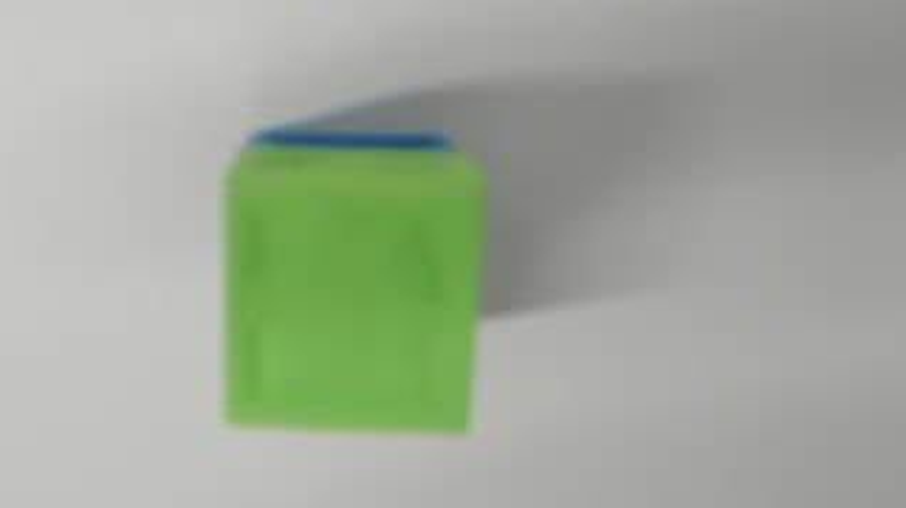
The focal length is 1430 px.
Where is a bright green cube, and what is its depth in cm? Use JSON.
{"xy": [351, 241], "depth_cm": 29.7}
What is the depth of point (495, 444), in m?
0.416
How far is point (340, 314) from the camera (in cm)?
30.1
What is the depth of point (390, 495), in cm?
42.1
